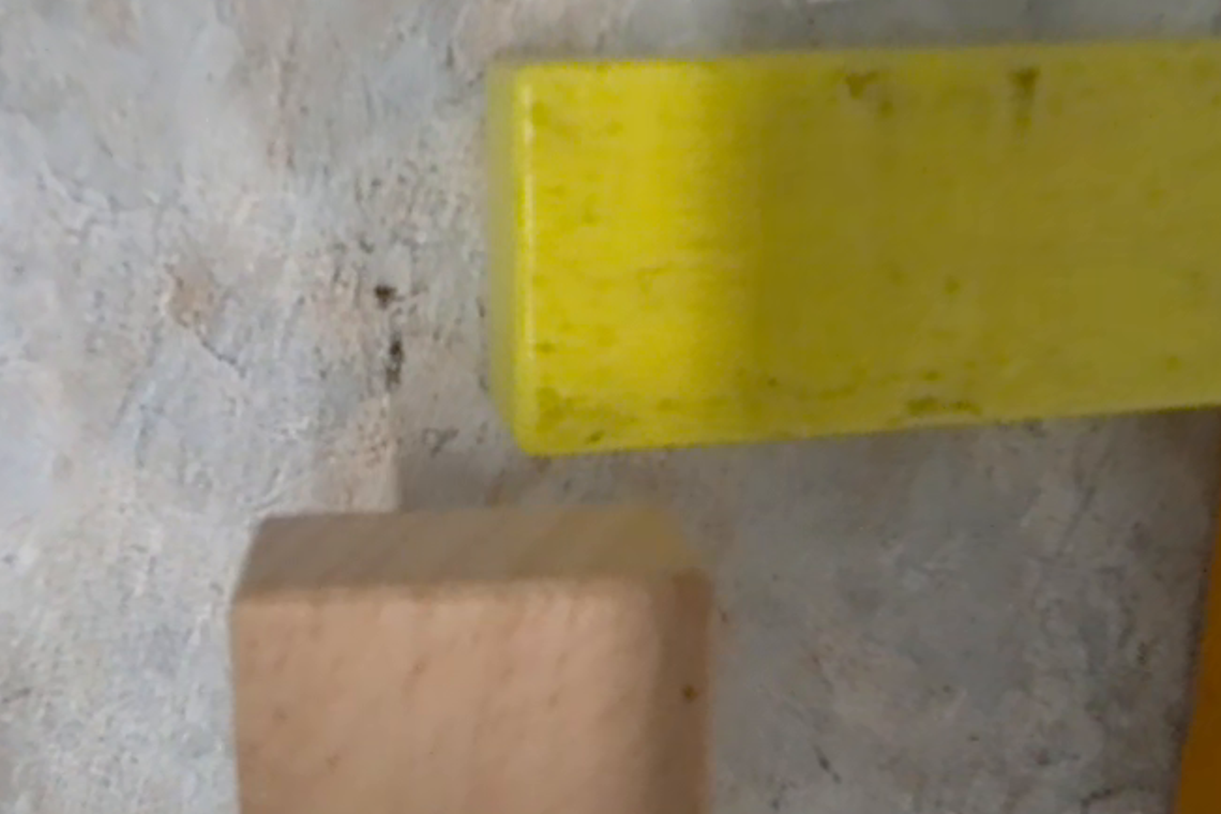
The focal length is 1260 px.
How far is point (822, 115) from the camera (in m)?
0.102
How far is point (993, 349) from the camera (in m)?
0.109
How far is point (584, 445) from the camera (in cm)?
10.5
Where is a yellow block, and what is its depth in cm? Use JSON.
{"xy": [799, 242], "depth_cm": 10.4}
